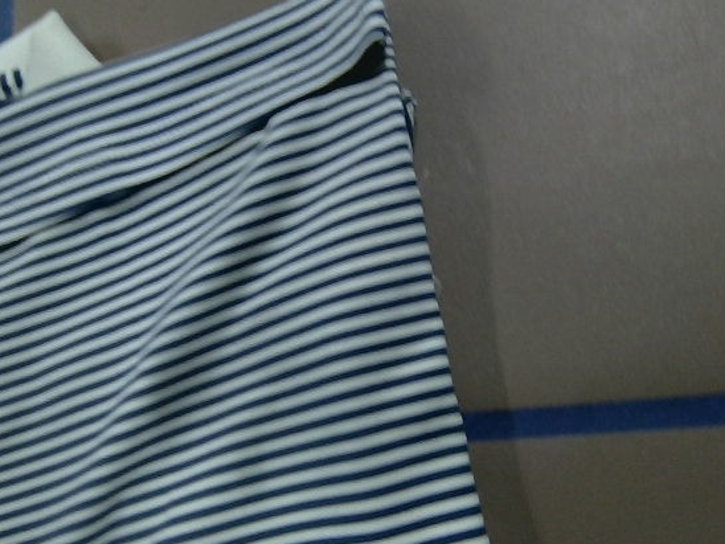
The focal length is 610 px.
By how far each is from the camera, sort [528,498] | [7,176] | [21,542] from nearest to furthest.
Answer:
1. [528,498]
2. [21,542]
3. [7,176]

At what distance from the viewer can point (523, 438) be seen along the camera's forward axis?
0.659 ft

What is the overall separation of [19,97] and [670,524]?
299 mm

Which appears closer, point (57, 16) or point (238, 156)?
point (238, 156)

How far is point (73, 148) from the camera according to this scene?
25.9cm

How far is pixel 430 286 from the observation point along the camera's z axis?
207 millimetres

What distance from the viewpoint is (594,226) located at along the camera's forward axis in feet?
0.678

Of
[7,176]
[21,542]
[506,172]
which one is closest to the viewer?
[506,172]

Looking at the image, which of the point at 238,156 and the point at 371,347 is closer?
the point at 371,347

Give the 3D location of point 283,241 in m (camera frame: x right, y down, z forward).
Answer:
(-0.029, -0.011, 0.223)

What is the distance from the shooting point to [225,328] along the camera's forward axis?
0.738 feet

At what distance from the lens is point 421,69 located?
0.231 m

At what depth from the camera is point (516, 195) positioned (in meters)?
0.215

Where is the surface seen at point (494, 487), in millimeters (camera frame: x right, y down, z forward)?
(44, 72, 200)

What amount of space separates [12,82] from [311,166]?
5.91 inches

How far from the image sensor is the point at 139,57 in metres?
0.256

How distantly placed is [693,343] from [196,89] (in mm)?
204

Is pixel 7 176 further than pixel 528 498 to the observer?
Yes

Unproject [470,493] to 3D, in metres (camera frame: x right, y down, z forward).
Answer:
(0.035, 0.072, 0.196)

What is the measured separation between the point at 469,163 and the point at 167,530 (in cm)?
17.3

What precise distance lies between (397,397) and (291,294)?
0.052 metres

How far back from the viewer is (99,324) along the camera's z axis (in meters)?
0.248

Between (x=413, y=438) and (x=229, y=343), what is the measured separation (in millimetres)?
75
